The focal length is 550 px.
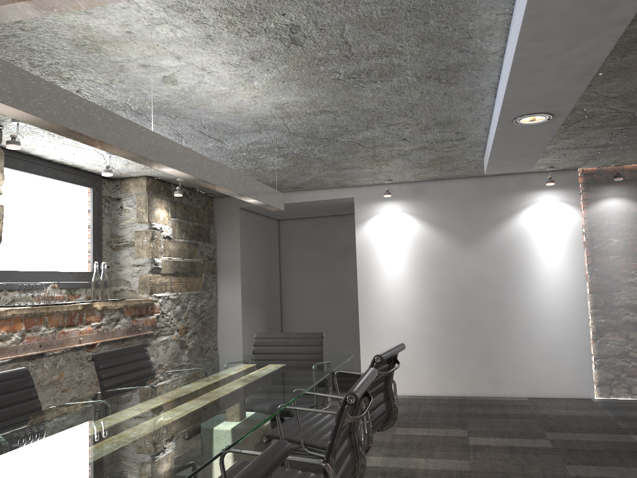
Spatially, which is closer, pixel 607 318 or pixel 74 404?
pixel 74 404

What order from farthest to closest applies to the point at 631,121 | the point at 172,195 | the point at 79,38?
the point at 172,195
the point at 631,121
the point at 79,38

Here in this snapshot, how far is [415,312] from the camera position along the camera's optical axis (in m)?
5.55

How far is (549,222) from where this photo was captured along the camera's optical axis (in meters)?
5.29

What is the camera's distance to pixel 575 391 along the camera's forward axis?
514 centimetres

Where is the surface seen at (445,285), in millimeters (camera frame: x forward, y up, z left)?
(5494, -462, -1261)

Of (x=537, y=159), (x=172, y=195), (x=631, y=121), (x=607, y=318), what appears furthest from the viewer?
(x=172, y=195)

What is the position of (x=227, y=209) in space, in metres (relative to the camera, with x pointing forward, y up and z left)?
(6.13, 0.33, 1.01)

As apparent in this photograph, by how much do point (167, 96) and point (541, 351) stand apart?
416 centimetres

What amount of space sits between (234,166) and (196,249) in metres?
1.37

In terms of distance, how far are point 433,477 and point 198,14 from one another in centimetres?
276

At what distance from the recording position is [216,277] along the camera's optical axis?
6111 mm

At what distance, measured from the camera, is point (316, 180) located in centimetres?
541

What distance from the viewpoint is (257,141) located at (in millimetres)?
3843

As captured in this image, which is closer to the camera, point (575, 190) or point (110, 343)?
point (110, 343)

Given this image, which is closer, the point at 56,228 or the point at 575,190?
the point at 56,228

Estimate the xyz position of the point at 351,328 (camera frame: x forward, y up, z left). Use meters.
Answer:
(7.08, -1.14, -0.43)

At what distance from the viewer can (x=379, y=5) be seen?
2004 millimetres

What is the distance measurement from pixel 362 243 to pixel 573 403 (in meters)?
2.45

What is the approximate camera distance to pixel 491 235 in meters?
5.42

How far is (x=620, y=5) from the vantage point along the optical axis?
5.83ft

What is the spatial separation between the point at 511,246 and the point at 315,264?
107 inches

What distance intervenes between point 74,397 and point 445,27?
330 centimetres
